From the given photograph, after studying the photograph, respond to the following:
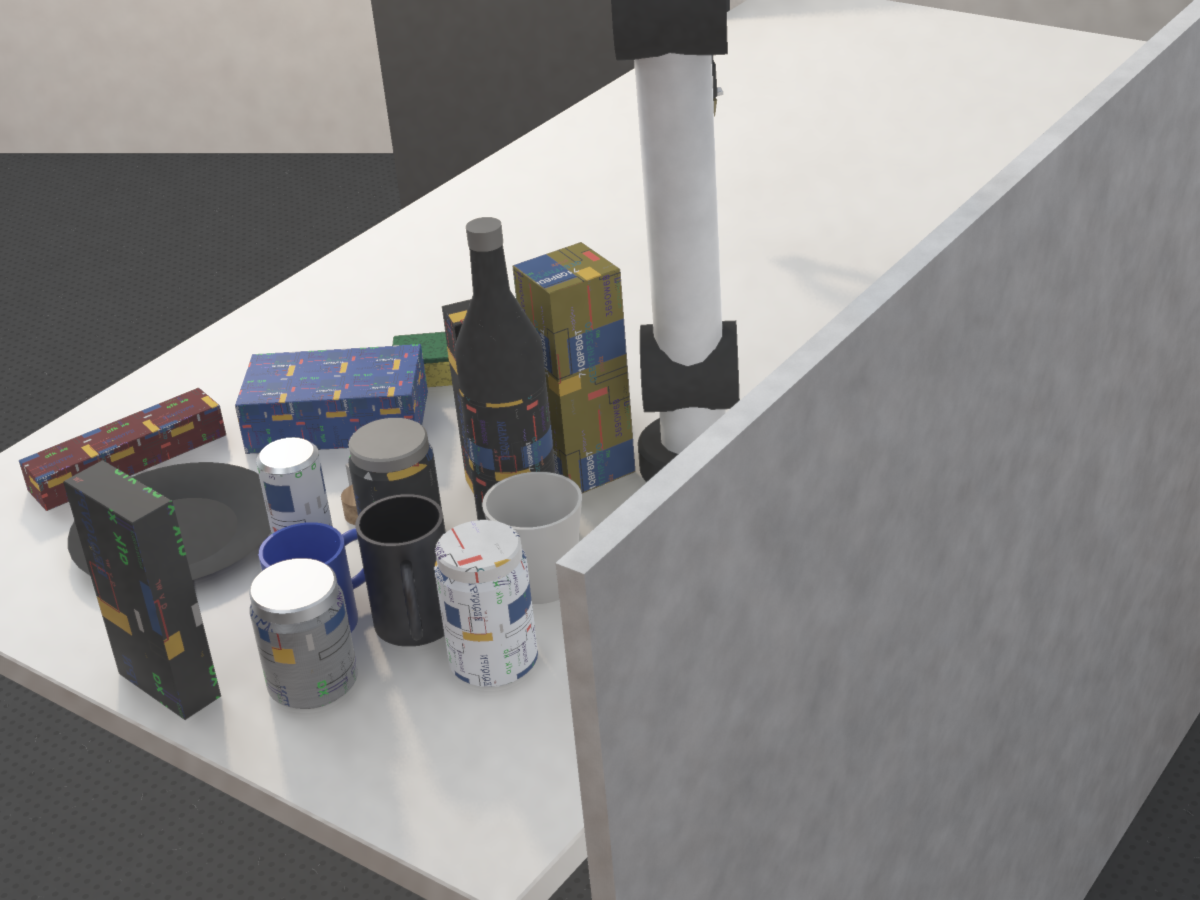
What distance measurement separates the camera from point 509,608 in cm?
140.8

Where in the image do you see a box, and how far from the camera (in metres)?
(582, 360), 1.598 metres

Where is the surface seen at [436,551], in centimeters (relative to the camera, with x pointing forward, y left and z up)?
(140.7, 12.9, -8.0)

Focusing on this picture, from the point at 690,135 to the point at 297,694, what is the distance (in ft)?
1.80

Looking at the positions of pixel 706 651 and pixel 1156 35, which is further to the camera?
pixel 1156 35

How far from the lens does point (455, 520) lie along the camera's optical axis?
164.9cm

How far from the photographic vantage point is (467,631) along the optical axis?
1.41 metres

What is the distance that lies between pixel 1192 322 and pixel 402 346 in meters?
0.82

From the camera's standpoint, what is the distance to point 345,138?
13.819 feet

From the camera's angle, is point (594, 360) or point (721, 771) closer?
point (721, 771)

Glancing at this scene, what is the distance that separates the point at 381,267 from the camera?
82.11 inches

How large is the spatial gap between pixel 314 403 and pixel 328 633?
384 mm

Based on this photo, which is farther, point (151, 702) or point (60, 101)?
point (60, 101)

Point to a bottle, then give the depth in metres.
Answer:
(500, 372), 1.512 metres

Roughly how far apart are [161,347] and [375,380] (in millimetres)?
1869

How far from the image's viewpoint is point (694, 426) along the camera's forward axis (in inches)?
64.16

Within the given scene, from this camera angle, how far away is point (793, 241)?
2064 mm

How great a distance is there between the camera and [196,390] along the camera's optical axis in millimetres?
1807

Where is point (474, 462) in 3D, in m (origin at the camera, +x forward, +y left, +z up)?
(1.581, 0.111, -0.011)
